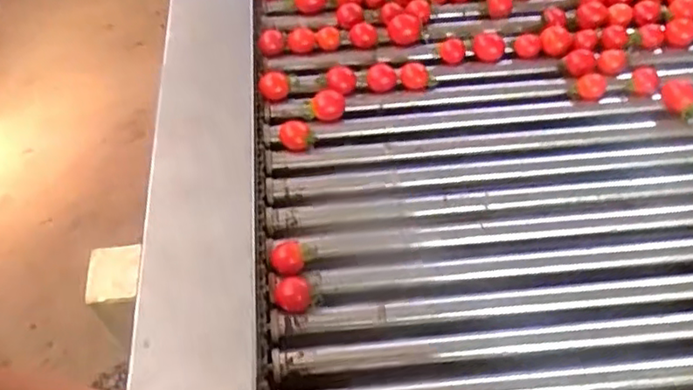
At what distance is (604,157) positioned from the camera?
22.21 inches

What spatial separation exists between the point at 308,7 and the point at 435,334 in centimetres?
36.7

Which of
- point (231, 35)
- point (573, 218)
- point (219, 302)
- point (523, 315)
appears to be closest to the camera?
point (219, 302)

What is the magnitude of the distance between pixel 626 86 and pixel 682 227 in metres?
0.148

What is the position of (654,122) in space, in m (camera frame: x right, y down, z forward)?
(0.277, -0.065, 0.579)

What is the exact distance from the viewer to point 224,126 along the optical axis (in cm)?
55.6

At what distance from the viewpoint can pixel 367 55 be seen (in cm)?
63.1

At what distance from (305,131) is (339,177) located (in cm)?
5.1

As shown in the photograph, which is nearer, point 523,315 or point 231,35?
point 523,315

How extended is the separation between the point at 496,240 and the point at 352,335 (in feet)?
0.469

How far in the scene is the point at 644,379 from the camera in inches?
17.75

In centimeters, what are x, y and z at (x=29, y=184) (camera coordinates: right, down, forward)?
(-77.3, -2.4, 154.8)

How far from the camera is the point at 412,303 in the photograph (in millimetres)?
488

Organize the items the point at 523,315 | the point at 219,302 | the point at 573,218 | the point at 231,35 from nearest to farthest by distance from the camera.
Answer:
the point at 219,302 < the point at 523,315 < the point at 573,218 < the point at 231,35

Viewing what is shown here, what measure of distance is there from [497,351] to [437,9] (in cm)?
36.0

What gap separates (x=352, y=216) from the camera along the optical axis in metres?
0.535

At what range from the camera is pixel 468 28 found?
0.650 m

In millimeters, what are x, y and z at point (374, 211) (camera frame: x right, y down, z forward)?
(23, 14, 537)

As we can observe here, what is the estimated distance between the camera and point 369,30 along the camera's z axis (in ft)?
2.089

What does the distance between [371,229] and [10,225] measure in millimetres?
1300

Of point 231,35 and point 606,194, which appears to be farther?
point 231,35

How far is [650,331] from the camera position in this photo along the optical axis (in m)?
0.472

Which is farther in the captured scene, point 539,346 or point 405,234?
point 405,234
